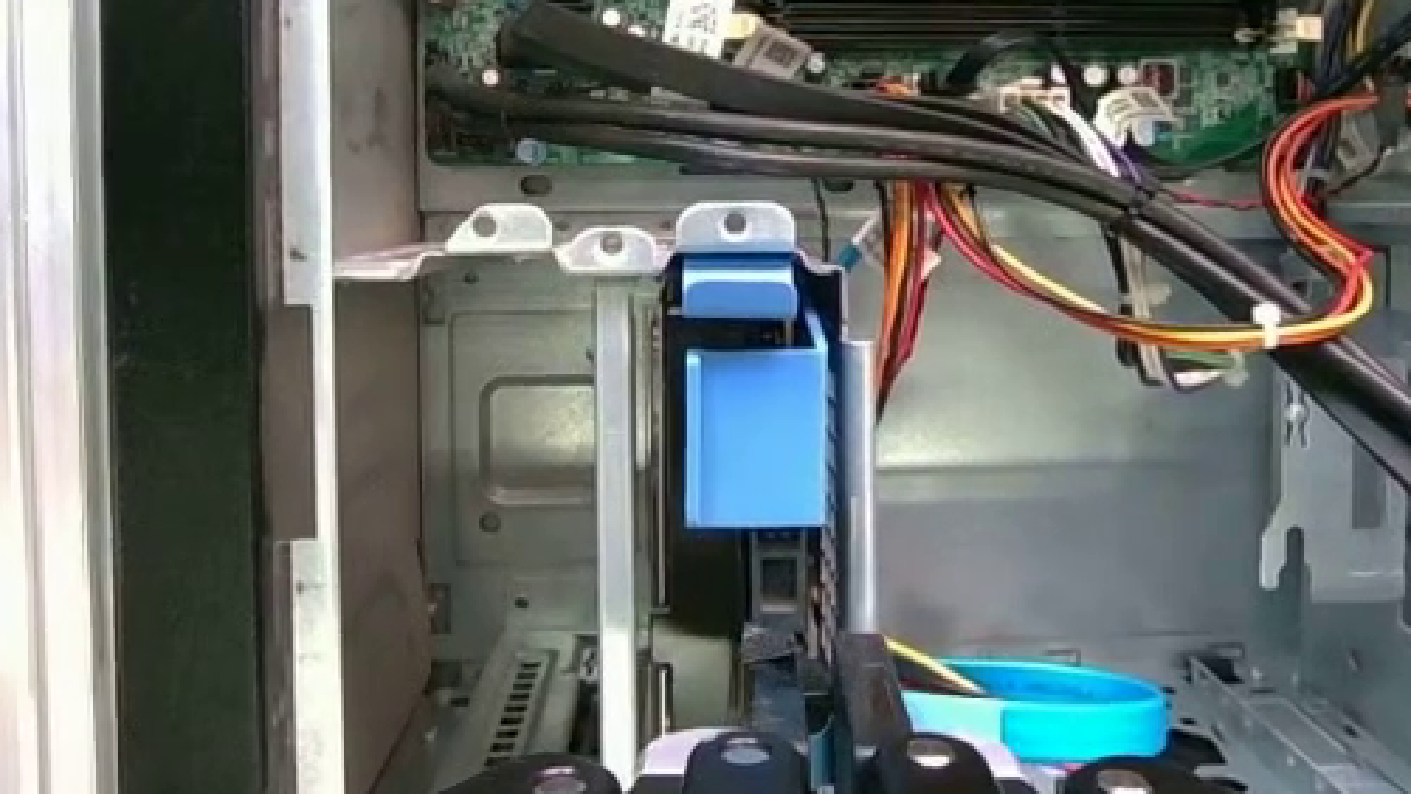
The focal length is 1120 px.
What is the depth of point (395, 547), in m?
0.273
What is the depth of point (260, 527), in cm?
14.5
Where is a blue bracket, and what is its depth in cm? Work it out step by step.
Location: (759, 404)
Endpoints: (754, 254), (760, 527)
Apparent span = sqrt((760 - 754)**2 + (527 - 254)**2) = 273 px
Physical span ~ 4.0 cm
Depth = focal length * physical span / apparent span = 1120 * 4.0 / 273 = 16.4 cm
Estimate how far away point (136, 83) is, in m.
0.141
